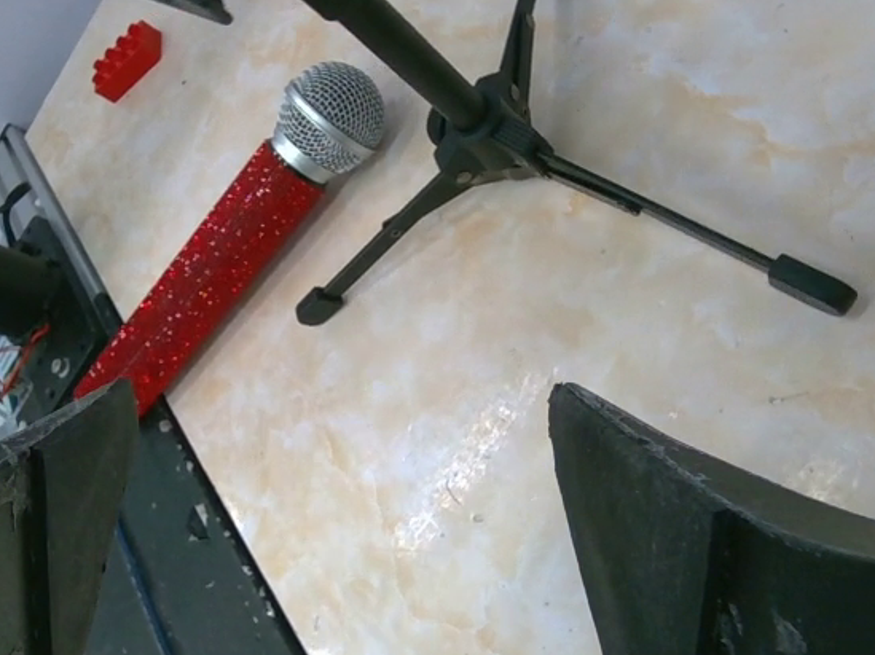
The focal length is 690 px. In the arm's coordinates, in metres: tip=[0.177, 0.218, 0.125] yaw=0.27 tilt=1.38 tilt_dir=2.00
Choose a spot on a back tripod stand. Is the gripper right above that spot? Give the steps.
Back tripod stand: at (493, 149)
Going straight down, the gripper lands at: (567, 481)
Error right in the picture ≈ 0.005 m, after correcting for the viewing angle (in raw pixels, the point is left of the landing spot)
Error up in the picture ≈ 0.110 m
Picture right, in the arm's axes = (cos(yaw), sin(yaw)) = (cos(0.27), sin(0.27)) = (0.964, 0.267)
Picture up, in the arm's axes = (-sin(yaw), cos(yaw)) = (-0.267, 0.964)
Move = error right * picture right + error up * picture up = 0.005 * (0.964, 0.267) + 0.110 * (-0.267, 0.964) = (-0.025, 0.107) m
Target = tip + move = (0.177, 0.218) + (-0.025, 0.107) = (0.152, 0.325) m
Length of the move = sqrt((-0.025)^2 + 0.107^2) = 0.110 m
Lined up (within 0.02 m)? 0.110 >= 0.02, so no
